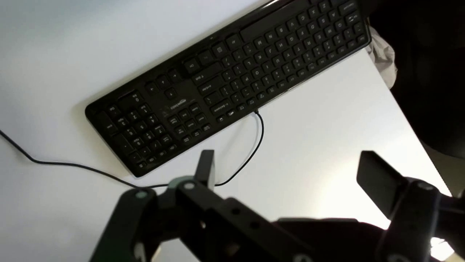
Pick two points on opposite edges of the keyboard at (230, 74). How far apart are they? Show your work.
True span ~ 13.5 cm
Endpoints: (208, 36), (251, 111)
Span in pixels = sqrt((251 - 208)**2 + (111 - 36)**2) = 86 px
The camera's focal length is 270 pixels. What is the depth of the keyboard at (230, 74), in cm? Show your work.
Depth = focal length * true span / span in pixels = 270 * 13.5 / 86 = 42.4 cm
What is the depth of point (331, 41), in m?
0.43
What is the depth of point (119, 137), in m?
0.40
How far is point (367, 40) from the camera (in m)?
0.45
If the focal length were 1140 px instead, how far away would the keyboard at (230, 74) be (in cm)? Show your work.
Depth = focal length * true span / span in pixels = 1140 * 13.5 / 86 = 179.0 cm
